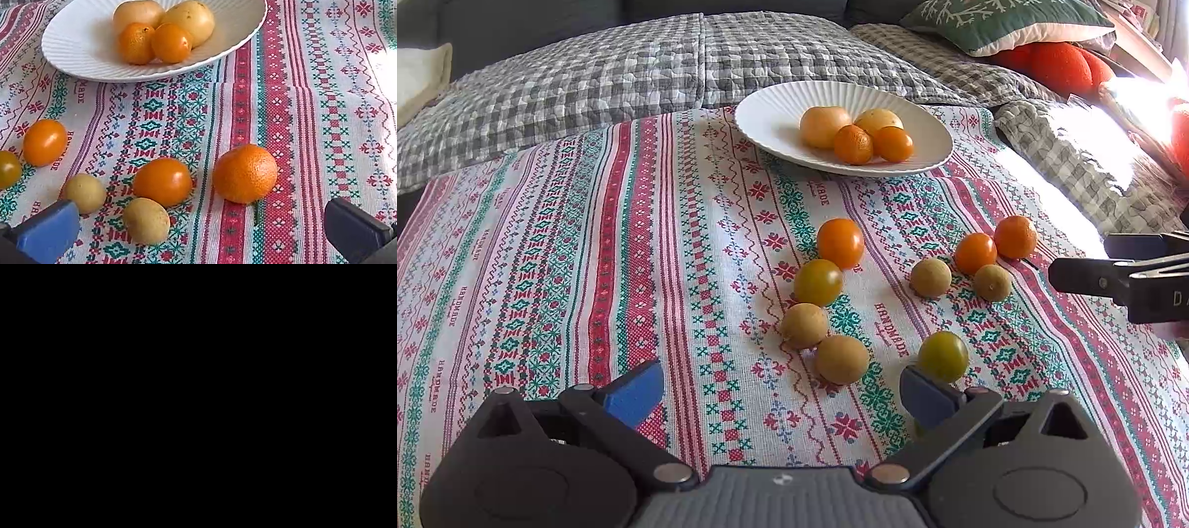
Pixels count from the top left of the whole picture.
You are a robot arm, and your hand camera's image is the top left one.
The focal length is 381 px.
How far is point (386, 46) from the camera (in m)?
0.327
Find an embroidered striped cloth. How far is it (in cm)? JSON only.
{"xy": [306, 84], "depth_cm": 30.1}
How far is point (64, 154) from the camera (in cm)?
27.9
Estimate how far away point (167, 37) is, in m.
0.301
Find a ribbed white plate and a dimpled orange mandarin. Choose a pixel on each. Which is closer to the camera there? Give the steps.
Ribbed white plate: pixel (82, 42), depth ≈ 35.1 cm
Dimpled orange mandarin: pixel (245, 172), depth ≈ 21.1 cm
Compare the depths: 21.1 < 35.1
Closer: dimpled orange mandarin
